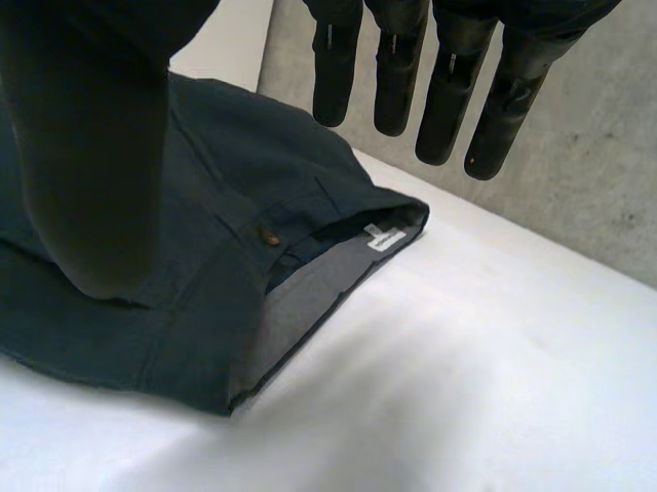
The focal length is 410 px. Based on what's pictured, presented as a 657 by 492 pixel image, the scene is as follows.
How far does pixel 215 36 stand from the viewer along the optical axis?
817 millimetres

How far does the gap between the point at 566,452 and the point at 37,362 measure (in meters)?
0.288

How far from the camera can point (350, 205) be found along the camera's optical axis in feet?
1.247

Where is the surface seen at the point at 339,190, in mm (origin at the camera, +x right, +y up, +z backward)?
(14, 50, -386)

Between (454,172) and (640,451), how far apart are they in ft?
1.733

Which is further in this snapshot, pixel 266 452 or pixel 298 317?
pixel 298 317

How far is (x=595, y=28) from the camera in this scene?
552 millimetres

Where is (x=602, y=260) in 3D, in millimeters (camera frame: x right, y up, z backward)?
(413, -27, -596)

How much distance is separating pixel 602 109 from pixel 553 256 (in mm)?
219

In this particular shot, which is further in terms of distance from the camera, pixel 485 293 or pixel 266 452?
pixel 485 293

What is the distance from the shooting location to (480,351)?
30.0 centimetres

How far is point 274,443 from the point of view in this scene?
190 mm

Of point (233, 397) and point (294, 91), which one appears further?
point (294, 91)

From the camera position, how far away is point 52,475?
0.155 meters

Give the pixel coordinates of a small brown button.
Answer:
(269, 237)

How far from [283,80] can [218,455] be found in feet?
2.880

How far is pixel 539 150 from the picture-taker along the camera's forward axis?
0.622 metres

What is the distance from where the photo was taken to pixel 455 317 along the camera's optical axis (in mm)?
334
